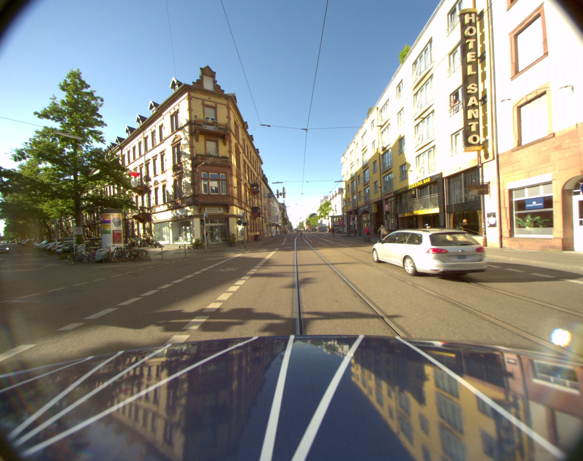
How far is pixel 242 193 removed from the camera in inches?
1033

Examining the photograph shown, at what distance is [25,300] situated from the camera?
6.10 m

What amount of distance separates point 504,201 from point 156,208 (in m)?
32.7

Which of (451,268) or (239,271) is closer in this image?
(451,268)

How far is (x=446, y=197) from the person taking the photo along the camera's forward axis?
591 inches

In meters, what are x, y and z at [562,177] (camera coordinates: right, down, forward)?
(11.21, -2.28, 8.50)

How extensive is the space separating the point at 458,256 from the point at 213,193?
21.8 metres

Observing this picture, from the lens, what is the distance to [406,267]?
20.7 ft

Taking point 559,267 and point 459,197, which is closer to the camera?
point 559,267

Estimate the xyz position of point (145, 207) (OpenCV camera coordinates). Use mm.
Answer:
(-19866, -3462, 27689)

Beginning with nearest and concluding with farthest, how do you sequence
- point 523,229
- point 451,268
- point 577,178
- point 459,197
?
point 451,268 < point 577,178 < point 523,229 < point 459,197

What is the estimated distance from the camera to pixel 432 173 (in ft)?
52.4

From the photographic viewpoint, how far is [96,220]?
44.5 metres

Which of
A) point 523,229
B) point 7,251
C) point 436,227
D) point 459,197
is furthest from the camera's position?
point 7,251

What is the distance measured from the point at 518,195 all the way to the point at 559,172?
2246mm

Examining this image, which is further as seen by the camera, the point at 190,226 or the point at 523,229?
the point at 190,226

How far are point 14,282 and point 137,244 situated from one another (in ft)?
72.5

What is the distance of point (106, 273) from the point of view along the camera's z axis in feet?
35.0

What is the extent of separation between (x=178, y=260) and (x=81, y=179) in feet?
53.5

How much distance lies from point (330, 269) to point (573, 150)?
1069cm

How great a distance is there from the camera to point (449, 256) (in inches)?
186

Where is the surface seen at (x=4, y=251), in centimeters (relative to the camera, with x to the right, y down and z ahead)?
(-4556, 302, 3233)

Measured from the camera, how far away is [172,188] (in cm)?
2316
